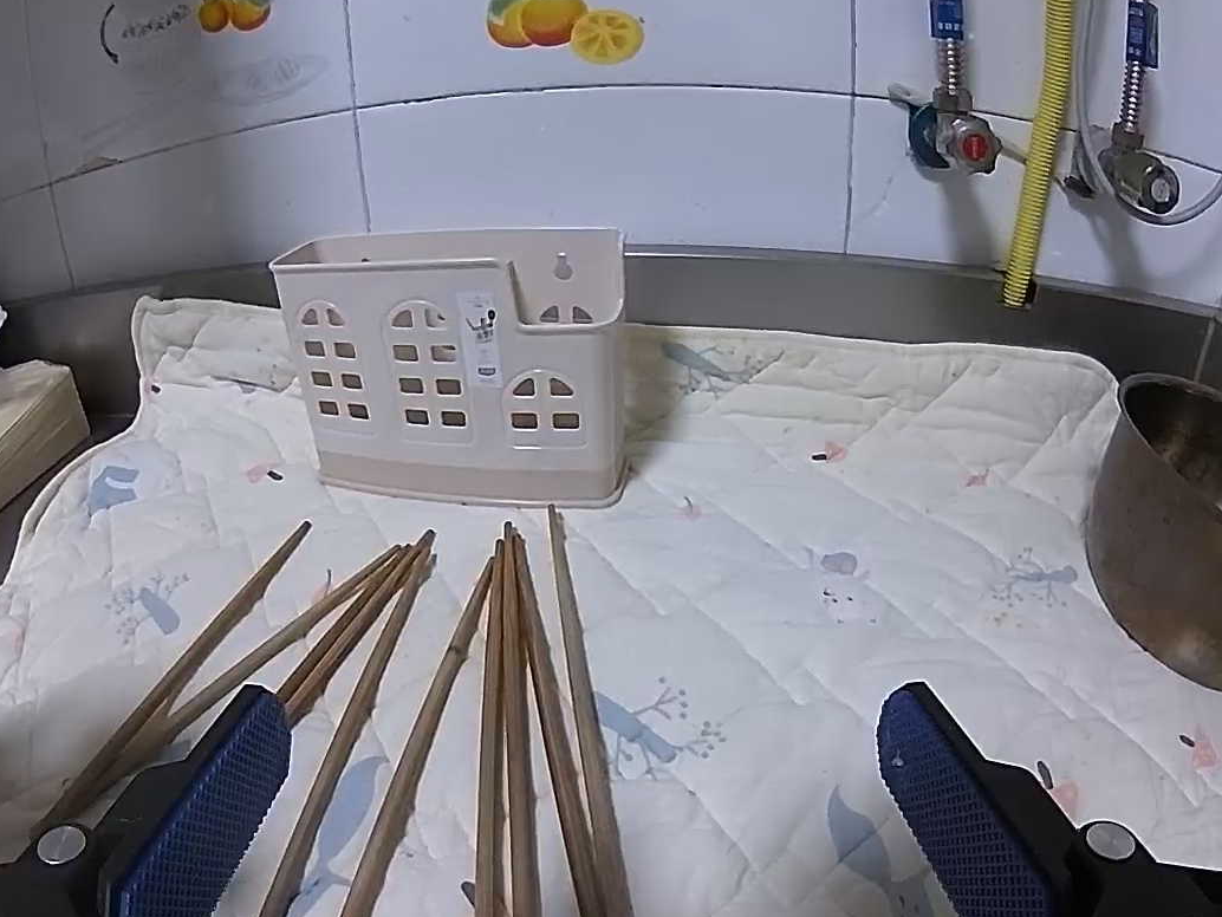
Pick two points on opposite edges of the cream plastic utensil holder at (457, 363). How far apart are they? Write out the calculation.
Real span: about 15.6 cm
Edges: (447, 232), (447, 498)
Span in the image = 498 - 232 = 266 px
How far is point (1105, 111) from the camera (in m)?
0.332
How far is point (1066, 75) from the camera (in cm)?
32.4
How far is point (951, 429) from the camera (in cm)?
43.6
